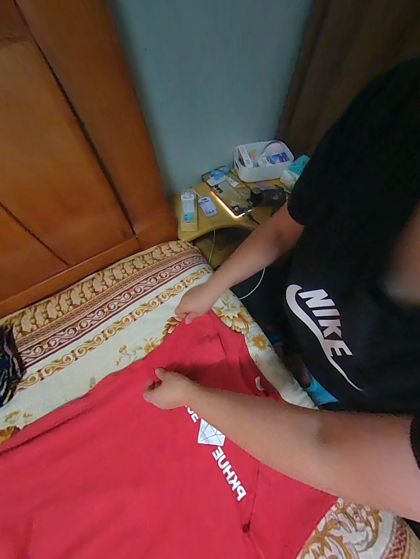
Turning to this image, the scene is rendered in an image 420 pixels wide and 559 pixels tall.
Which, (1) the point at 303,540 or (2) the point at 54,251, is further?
(2) the point at 54,251

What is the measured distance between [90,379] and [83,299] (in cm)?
19.0

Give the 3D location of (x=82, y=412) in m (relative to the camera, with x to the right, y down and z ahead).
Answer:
(-0.256, 0.268, 0.406)

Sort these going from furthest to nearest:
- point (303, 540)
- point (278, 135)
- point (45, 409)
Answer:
point (278, 135), point (45, 409), point (303, 540)

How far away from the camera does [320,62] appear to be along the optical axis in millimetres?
624

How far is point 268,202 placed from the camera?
0.712m

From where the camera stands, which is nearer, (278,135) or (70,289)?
(70,289)

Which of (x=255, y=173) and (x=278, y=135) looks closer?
(x=255, y=173)

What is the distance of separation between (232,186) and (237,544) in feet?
2.968

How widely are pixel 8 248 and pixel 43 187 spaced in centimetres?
17.9

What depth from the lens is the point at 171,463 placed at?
0.384 m

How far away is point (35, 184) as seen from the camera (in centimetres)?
36.5

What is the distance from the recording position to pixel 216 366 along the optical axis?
1.450 feet

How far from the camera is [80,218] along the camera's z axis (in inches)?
17.73

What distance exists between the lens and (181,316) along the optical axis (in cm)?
50.4

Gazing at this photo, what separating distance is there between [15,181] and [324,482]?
60.6cm

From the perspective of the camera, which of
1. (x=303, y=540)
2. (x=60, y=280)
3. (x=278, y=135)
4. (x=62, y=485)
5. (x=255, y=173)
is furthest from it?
(x=278, y=135)

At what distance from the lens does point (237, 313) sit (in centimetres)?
51.1

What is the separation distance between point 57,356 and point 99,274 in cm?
21.3

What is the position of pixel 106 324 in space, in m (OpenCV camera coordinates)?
(-0.248, 0.108, 0.483)

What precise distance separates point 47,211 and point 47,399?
1.271 ft

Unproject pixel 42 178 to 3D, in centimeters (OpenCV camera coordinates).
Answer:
(-30.1, -18.2, 36.2)

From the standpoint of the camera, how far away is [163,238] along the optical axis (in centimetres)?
61.4
